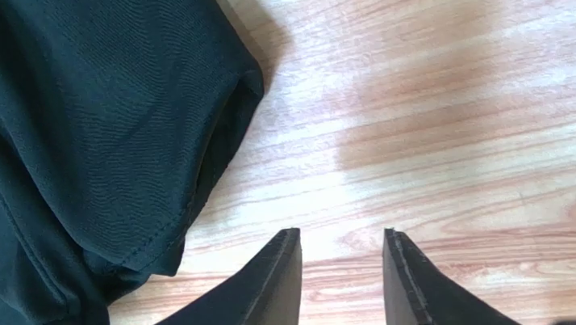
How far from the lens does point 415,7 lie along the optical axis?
0.485ft

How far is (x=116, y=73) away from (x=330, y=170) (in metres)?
0.077

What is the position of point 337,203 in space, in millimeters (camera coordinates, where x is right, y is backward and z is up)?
(18, -180, -14)

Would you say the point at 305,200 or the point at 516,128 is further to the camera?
the point at 305,200

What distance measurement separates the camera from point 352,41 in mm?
157

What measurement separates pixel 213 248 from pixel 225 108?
64 millimetres

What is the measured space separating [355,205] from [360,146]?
22 mm

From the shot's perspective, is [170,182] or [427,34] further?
[170,182]

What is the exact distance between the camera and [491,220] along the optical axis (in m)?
0.165

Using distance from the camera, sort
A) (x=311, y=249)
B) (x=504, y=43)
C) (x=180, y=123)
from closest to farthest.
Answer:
(x=504, y=43) < (x=180, y=123) < (x=311, y=249)

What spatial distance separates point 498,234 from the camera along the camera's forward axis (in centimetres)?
16.6

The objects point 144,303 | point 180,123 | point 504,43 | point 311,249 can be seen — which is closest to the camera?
point 504,43

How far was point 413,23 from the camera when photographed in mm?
149

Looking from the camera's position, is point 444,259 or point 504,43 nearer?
point 504,43

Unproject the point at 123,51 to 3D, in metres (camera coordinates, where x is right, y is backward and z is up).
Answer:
(-0.053, -0.177, 0.036)

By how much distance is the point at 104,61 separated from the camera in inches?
7.08

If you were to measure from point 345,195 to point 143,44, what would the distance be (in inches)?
3.23

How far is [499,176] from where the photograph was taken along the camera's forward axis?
0.521 ft

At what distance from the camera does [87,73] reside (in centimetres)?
18.3

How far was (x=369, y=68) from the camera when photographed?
15.8 centimetres

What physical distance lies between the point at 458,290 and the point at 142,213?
0.117 metres

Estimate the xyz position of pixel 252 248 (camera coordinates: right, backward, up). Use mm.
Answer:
(-13, -198, -33)
